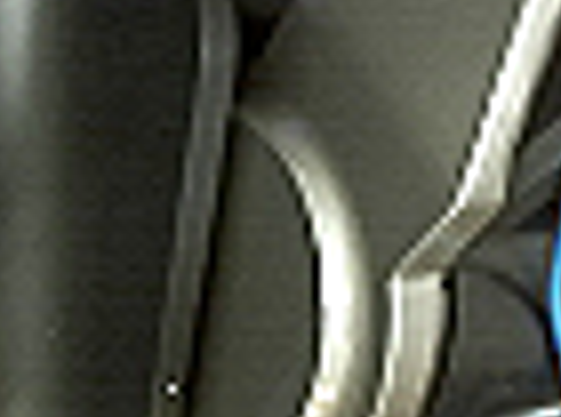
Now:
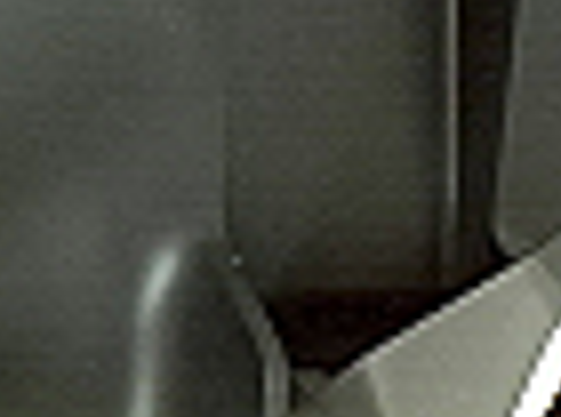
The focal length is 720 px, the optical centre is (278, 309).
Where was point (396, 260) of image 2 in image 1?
hidden
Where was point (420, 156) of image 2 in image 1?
out of view
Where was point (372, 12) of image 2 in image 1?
out of view
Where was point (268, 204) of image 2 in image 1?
out of view
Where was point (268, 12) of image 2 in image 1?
out of view
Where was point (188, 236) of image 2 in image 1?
out of view
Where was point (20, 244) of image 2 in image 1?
out of view
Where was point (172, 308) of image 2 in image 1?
out of view
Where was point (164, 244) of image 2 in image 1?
out of view
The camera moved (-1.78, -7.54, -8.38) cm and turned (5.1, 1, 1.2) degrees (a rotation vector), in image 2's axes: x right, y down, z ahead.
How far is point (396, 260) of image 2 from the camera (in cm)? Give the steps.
Match in image 1: hidden, so can't triangulate
Depth ≈ 41.0 cm
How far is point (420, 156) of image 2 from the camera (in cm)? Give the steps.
Match in image 1: out of view, so can't triangulate
Depth ≈ 41.4 cm
